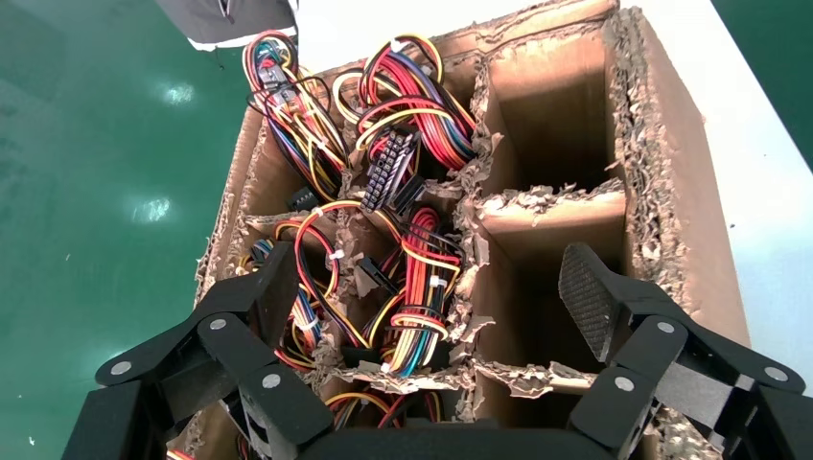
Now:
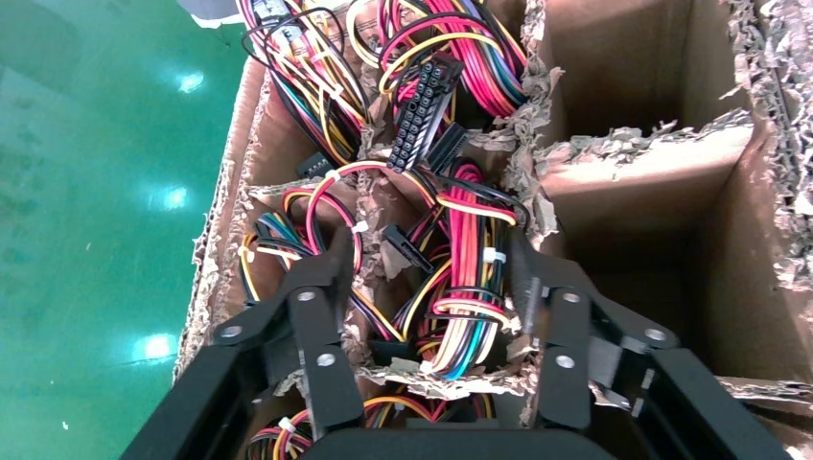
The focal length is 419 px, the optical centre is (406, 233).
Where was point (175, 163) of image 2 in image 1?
[162, 177]
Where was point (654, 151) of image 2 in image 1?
[559, 206]
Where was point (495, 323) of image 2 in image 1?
[436, 333]
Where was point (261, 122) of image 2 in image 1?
[258, 160]
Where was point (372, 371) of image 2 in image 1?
[343, 371]
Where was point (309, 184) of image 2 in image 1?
[297, 216]
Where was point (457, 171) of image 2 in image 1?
[416, 214]
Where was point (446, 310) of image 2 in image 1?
[400, 322]
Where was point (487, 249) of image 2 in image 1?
[433, 277]
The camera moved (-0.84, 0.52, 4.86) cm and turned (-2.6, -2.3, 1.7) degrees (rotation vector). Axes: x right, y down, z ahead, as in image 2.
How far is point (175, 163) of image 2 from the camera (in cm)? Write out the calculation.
Match in image 1: (162, 177)
Lens distortion: small
Without the rotation = (162, 177) rotated by (2.6, 2.3, -1.7) degrees = (181, 166)
Shift in x = 181 - 175 = 6 px, too small to triangulate
Estimated depth ≈ 175.1 cm
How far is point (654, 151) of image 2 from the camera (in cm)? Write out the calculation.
Match in image 1: (559, 206)
Lens distortion: small
Without the rotation = (559, 206) rotated by (2.6, 2.3, -1.7) degrees = (578, 181)
Shift in x = 578 - 654 = -76 px
Pixels from centre = 578 - 406 = 172 px
Depth = (focal length · move right - pixels from centre · move ahead) / shift = (419 · (-0.84) - 172 · 4.86) / (-76) = (-351.96 - 835.92) / (-76) = -1187.88 / (-76) = 15.6 cm
